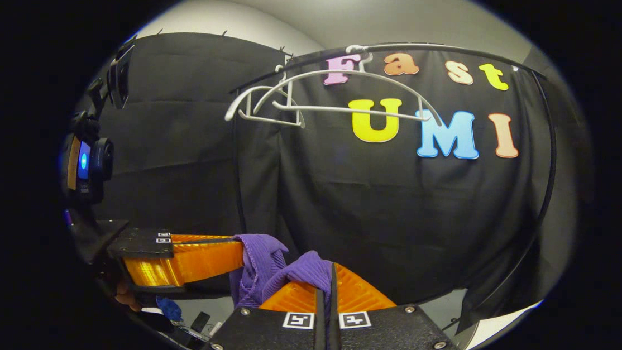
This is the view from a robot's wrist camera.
- pixel (211,164)/pixel (234,162) closer to camera: pixel (234,162)
- distance to pixel (317,101) minus distance to pixel (445,93): 39.3cm
- pixel (234,162) → pixel (317,101) length: 76.2cm
- pixel (314,227) depth value: 108.0cm
- nearest to cam (pixel (279,216)|pixel (436,268)): pixel (436,268)
